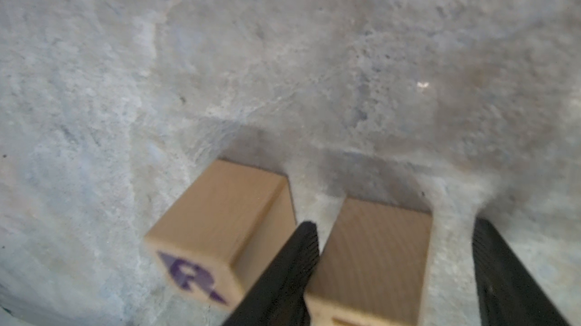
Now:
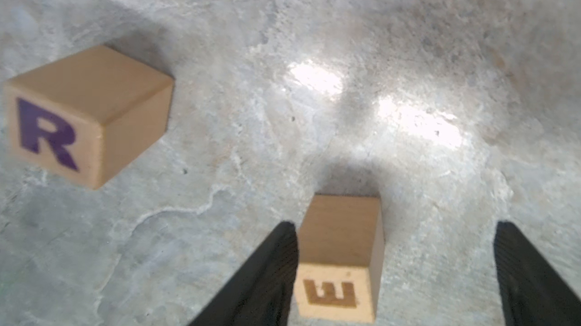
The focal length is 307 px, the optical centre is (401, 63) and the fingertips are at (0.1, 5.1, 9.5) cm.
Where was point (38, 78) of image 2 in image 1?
[170, 224]
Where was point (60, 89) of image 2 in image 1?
[190, 231]
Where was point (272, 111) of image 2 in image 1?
[395, 189]
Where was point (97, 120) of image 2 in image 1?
[225, 261]
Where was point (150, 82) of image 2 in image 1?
[265, 192]
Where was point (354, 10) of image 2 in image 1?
[467, 48]
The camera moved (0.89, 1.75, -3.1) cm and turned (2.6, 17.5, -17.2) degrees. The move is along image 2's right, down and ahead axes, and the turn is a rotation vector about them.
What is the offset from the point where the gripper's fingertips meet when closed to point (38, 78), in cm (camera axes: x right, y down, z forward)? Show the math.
Same point in image 1: (170, 224)
Lens distortion: small
With the camera's turn undone = (170, 224) rotated by (-2.6, -17.5, 17.2) degrees = (-106, 186)
Disparity in x = -106 - 38 = -144 px
Pixels from centre = -106 - 401 = -507 px
Depth = (focal length * move right - pixels from centre * move ahead) / disparity = (307 * 0.89 - (-507) * (-3.1)) / (-144) = (273.23 - 1571.7) / (-144) = -1298.47 / (-144) = 9.0 cm
Right of the camera = (x - centre x) * depth / focal length = (38 - 401) * 9.0 / 307 = -10.6 cm
Down from the camera = (y - centre y) * depth / focal length = (78 - 63) * 9.0 / 307 = 0.4 cm
From the fingertips = (right, down, depth) - fingertips = (-10.6, 0.4, 9.0) - (0.1, 5.1, 9.5) = (-10.7, -4.7, -0.5) cm
Between the fingers? no
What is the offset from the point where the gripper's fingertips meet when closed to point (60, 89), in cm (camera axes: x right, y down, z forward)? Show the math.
Same point in image 1: (190, 231)
Lens distortion: small
With the camera's turn undone = (190, 231) rotated by (-2.6, -17.5, 17.2) degrees = (-71, 201)
Disparity in x = -71 - 60 = -131 px
Pixels from centre = -71 - 401 = -472 px
Depth = (focal length * move right - pixels from centre * move ahead) / disparity = (307 * 0.89 - (-472) * (-3.1)) / (-131) = (273.23 - 1463.2) / (-131) = -1189.97 / (-131) = 9.1 cm
Right of the camera = (x - centre x) * depth / focal length = (60 - 401) * 9.1 / 307 = -10.1 cm
Down from the camera = (y - centre y) * depth / focal length = (89 - 63) * 9.1 / 307 = 0.8 cm
From the fingertips = (right, down, depth) - fingertips = (-10.1, 0.8, 9.1) - (0.1, 5.1, 9.5) = (-10.2, -4.3, -0.4) cm
Between the fingers? no
